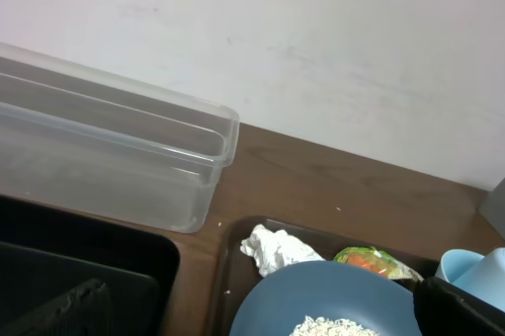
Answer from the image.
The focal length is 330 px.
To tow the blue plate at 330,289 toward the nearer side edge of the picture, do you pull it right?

yes

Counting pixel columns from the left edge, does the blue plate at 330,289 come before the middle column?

no

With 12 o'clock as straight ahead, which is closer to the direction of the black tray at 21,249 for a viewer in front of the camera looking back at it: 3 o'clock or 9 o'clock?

3 o'clock

